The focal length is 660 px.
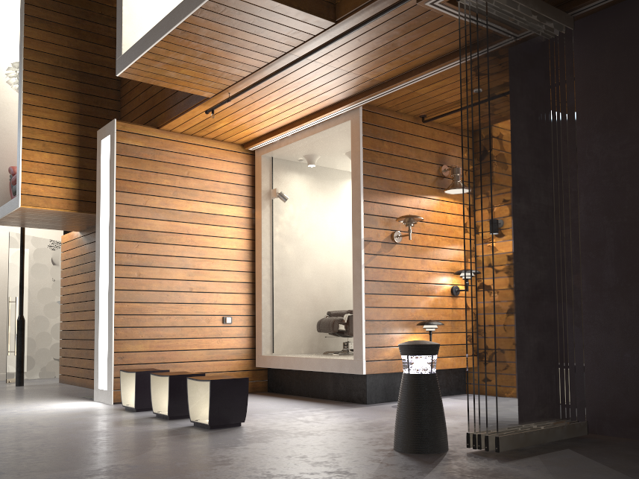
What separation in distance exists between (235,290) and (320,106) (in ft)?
8.18

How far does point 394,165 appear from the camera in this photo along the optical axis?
6.99m

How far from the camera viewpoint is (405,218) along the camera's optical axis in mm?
6733

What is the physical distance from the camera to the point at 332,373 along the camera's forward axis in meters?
7.10

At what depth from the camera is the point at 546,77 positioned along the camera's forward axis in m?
4.53

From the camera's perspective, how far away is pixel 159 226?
752 cm

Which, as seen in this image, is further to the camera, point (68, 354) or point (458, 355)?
point (68, 354)

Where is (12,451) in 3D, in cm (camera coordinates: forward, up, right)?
(427, -138, -200)

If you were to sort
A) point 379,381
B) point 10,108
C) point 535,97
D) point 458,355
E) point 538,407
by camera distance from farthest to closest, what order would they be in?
point 10,108 → point 458,355 → point 379,381 → point 535,97 → point 538,407

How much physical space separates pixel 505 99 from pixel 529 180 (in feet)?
1.77

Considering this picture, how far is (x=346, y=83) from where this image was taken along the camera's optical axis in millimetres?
6270

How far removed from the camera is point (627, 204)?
4559mm

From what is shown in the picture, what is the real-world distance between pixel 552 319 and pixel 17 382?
8.02 meters

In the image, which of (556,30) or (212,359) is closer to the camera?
(556,30)

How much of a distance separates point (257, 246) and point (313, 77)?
2667 millimetres

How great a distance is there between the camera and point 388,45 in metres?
5.47

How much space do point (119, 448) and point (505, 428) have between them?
251 cm

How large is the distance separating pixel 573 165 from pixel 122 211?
4741 mm

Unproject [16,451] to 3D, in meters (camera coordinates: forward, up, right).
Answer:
(4.29, -1.38, -1.98)

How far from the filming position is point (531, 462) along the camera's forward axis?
3.64m

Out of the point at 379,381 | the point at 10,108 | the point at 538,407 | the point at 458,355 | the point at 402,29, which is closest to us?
the point at 538,407

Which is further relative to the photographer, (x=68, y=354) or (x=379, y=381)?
(x=68, y=354)

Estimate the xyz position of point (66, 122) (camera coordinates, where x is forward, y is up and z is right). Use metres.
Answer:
(8.26, 1.41, -3.07)
